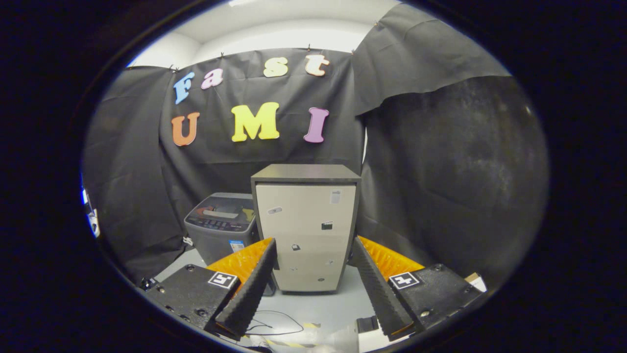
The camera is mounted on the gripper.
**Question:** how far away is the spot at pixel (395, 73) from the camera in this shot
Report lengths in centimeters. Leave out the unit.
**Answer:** 46.7

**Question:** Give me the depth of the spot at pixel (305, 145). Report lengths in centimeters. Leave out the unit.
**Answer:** 107.2

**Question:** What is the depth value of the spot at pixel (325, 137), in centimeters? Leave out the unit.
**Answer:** 107.3

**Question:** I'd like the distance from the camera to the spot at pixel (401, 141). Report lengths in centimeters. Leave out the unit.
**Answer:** 65.9

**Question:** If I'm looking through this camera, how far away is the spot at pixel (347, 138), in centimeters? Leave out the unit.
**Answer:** 104.5

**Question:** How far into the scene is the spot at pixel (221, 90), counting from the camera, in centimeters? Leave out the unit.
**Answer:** 86.8

